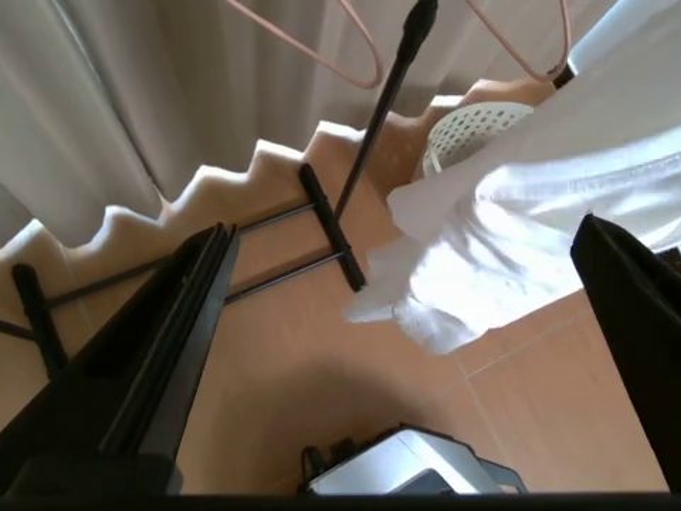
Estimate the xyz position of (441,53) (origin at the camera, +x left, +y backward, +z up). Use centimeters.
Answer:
(-26.6, -119.2, 52.8)

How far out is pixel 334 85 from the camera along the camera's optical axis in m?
1.184

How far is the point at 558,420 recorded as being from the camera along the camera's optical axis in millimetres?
1293

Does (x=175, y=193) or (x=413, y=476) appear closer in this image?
(x=413, y=476)

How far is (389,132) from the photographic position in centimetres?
148.6

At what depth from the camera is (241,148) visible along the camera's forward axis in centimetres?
120.5

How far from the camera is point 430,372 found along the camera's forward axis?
1.278m

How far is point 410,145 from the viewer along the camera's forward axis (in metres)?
1.484

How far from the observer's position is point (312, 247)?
132.7 cm

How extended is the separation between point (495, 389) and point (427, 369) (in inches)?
8.22

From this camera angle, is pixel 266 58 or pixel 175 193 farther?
pixel 175 193

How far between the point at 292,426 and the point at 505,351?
0.640 meters

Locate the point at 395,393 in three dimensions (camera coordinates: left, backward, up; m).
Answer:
(-0.149, -1.246, -0.372)

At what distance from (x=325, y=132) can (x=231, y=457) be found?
944 millimetres

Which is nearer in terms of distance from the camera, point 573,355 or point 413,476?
point 413,476

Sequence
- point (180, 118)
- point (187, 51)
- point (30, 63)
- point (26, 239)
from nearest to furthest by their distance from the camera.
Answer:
1. point (30, 63)
2. point (187, 51)
3. point (180, 118)
4. point (26, 239)

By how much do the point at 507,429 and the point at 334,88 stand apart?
103.4 cm

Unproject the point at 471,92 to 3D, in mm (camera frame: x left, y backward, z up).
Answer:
(-439, -1522, 543)

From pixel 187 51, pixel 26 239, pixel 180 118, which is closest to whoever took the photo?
pixel 187 51

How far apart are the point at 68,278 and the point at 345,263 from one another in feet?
2.302

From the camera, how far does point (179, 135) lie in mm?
1065

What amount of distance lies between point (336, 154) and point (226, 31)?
25.45 inches

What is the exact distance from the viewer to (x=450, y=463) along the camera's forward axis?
0.945 m
